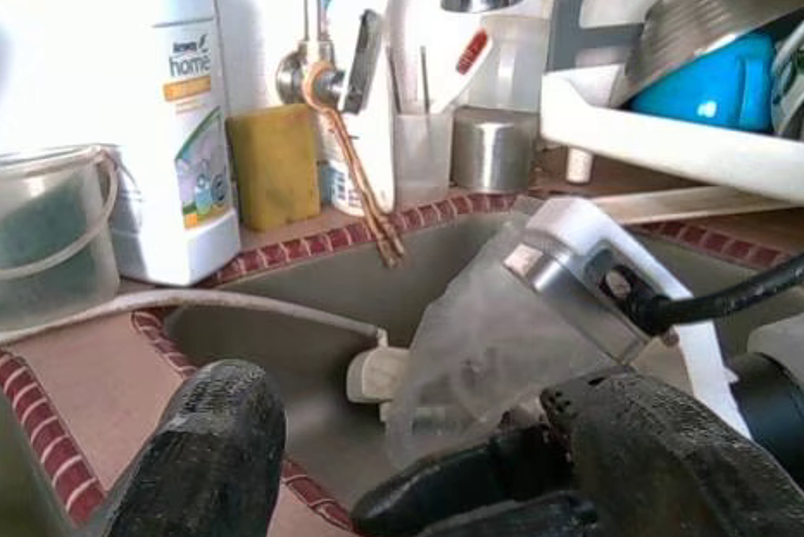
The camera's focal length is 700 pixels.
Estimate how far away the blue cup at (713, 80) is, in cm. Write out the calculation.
Real span ≈ 9.2 cm
Edges: (660, 79), (772, 82)
Span in the image = √((772 - 660)² + (82 - 79)²) = 112 px
Distance from the camera = focal length · real span / span in the image = 700 · 9.2 / 112 = 57.5 cm
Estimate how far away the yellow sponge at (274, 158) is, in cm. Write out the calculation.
Real span ≈ 8.9 cm
Edges: (268, 110), (284, 222)
Span in the image = √((284 - 268)² + (222 - 110)²) = 113 px
Distance from the camera = focal length · real span / span in the image = 700 · 8.9 / 113 = 55.1 cm
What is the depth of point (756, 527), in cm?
6.4
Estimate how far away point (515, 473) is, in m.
0.227
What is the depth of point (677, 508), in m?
0.074
